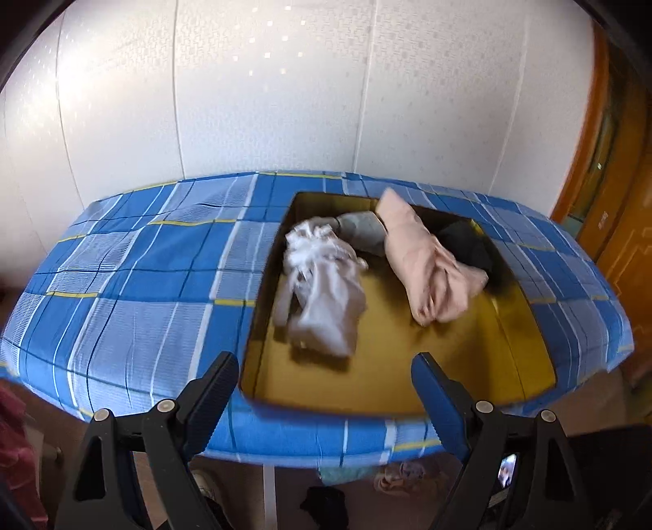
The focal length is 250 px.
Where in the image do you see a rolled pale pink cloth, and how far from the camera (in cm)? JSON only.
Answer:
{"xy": [428, 264], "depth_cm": 21.9}

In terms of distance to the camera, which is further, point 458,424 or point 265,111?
point 265,111

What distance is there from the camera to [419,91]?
0.356 metres

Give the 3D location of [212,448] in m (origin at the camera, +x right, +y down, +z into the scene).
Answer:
(-0.096, 0.140, 0.164)

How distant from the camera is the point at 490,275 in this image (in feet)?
0.908

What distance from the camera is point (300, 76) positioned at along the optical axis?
1.112 ft

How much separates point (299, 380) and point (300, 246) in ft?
0.394

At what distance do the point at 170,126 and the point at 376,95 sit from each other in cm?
42.0

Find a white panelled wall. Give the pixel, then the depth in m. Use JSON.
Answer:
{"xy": [285, 89], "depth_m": 0.356}

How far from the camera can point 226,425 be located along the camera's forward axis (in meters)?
0.169

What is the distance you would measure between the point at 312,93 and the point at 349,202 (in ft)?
0.855

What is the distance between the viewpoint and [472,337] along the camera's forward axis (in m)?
0.241

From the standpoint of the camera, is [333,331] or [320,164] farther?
[320,164]

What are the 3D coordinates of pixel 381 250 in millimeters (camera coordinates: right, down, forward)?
(70, -41, 297)

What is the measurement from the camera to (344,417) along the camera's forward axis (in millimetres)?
172

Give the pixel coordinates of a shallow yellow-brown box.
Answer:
(457,367)

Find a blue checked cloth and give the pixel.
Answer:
(134, 281)

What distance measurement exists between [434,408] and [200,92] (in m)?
0.560

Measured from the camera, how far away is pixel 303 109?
391 mm

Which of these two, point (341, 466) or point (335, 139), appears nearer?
point (341, 466)

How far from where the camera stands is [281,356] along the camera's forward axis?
215 mm

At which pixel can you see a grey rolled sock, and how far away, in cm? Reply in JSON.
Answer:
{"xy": [363, 232], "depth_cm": 28.8}
